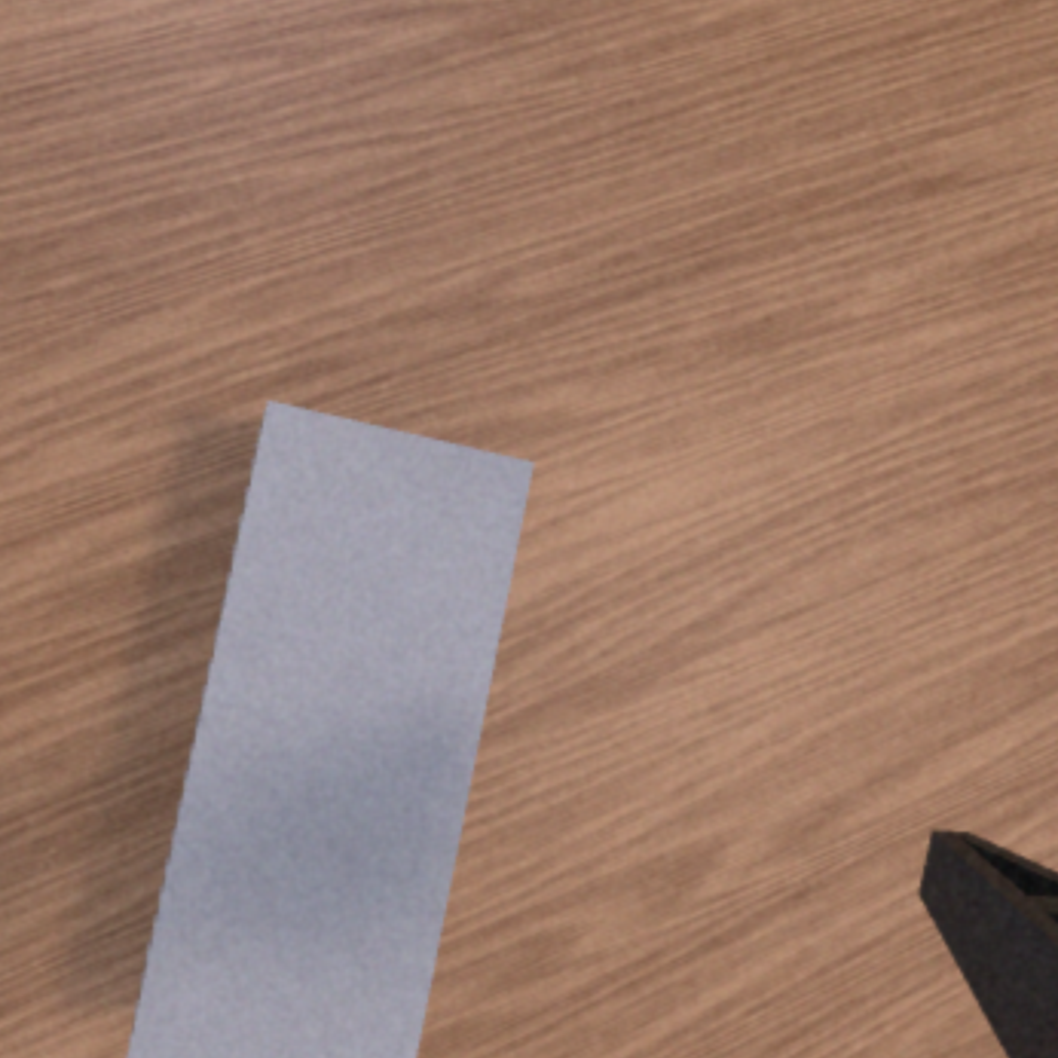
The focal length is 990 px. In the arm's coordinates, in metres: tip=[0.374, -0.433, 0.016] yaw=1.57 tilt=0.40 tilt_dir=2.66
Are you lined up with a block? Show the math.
Block: at (328, 769)
Going straight down, the gripper lands at: (341, 742)
Gap right in the picture ≈ -0.001 m
Gap up in the picture ≈ -0.004 m
Picture right, in the arm's axes = (cos(yaw), sin(yaw)) = (cos(1.57), sin(1.57)) = (0.001, 1.000)
Picture up, in the arm's axes = (-sin(yaw), cos(yaw)) = (-1.000, 0.001)
Move = gap right × picture right + gap up × picture up = -0.001 × (0.001, 1.000) + (-0.004) × (-1.000, 0.001) = (0.004, -0.001) m
Target = tip + move = (0.374, -0.433) + (0.004, -0.001) = (0.378, -0.434) m
Distance to move = √(0.004² + (-0.001)²) = 0.004 m
Lined up (within 0.02 m)? 0.004 < 0.02, so yes
